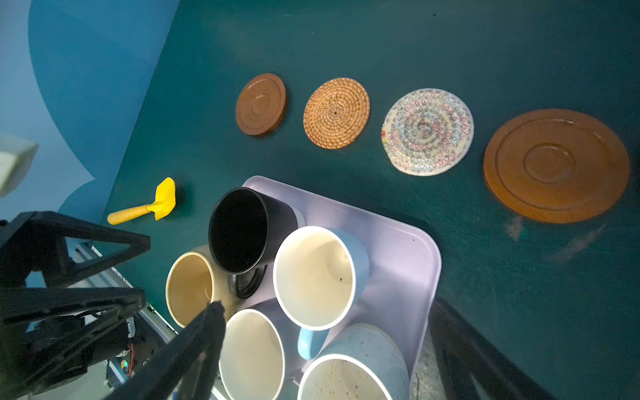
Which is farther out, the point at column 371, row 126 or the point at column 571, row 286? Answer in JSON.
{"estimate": "point at column 371, row 126"}
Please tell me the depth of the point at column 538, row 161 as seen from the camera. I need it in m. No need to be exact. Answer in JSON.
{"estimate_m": 0.23}
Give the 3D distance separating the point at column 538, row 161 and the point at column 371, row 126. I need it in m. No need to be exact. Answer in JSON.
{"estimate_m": 0.18}
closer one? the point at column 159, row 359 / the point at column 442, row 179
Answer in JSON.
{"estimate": "point at column 159, row 359"}
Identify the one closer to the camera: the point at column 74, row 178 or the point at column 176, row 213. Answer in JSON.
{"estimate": "point at column 176, row 213"}
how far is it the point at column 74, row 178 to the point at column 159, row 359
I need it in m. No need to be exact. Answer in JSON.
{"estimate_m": 0.72}
